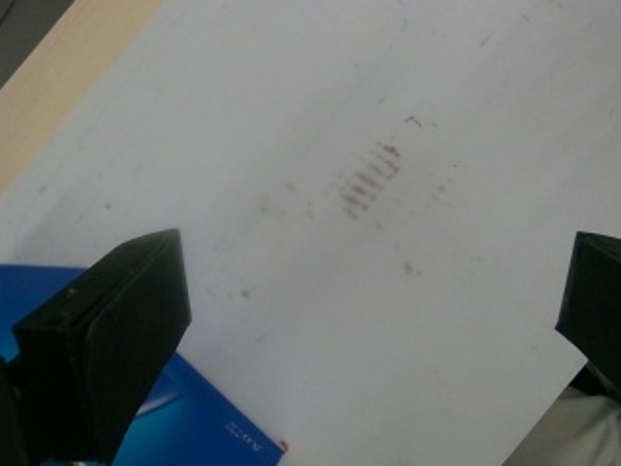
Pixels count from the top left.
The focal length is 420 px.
**Question:** Is it the spot at column 154, row 408 or the spot at column 303, row 185 that's farther from the camera?
**Answer:** spot at column 303, row 185

**Question:** In the actual world, the spot at column 113, row 228 is how far from the spot at column 284, row 414? [cm]
**Answer:** 22.9

**Question:** How far does the camera sit from the spot at column 171, row 220? [cm]
**Answer:** 39.0

**Question:** Looking at this photo, what's the depth of the spot at column 226, row 432? [cm]
**Answer:** 32.9

**Question:** Estimate the camera's range to the spot at column 198, row 443. [cm]
**Answer:** 29.5

**Question:** How far from the camera would you say the spot at column 284, row 414 is? [cm]
**Answer:** 36.3

**Question:** i need the depth for the spot at column 113, row 228
[cm]
**Answer:** 39.7

**Question:** Can you estimate how far the spot at column 303, row 185 is from the spot at column 154, row 408? [cm]
**Answer:** 21.0

